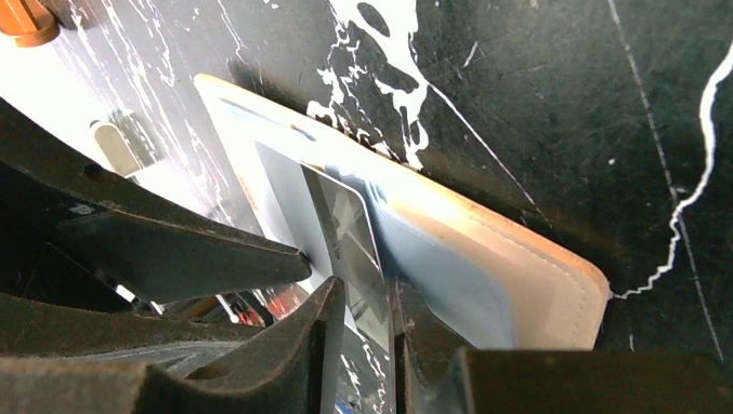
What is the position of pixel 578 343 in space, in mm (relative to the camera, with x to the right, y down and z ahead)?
(44, 28, 94)

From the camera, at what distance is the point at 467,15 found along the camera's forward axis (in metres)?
0.08

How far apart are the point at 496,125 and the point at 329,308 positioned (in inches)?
2.46

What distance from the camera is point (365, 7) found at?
0.321 ft

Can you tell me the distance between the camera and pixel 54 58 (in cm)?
59.1

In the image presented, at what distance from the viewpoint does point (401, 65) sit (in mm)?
98

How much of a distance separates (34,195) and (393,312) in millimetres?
119

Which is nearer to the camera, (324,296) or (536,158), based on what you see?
(536,158)

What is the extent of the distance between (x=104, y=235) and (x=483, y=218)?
131 millimetres

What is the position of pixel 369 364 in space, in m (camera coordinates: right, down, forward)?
(0.002, 0.082, 0.240)

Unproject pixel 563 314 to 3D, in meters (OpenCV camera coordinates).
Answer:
(0.041, 0.022, 0.094)

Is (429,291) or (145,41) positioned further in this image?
(145,41)

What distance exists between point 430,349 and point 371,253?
66 millimetres

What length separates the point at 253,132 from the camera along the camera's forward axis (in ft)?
0.56

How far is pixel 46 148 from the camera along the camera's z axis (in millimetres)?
153

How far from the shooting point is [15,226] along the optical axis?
0.511 ft

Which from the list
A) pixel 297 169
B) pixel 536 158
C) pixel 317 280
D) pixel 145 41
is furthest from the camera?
pixel 145 41

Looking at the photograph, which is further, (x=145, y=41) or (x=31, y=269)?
(x=145, y=41)

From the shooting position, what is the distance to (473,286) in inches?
4.48

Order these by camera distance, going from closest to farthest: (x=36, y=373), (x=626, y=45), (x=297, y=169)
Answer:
(x=36, y=373) < (x=626, y=45) < (x=297, y=169)

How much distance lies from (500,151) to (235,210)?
22.3 centimetres

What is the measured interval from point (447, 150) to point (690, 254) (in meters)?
0.05

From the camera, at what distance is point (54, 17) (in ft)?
1.36
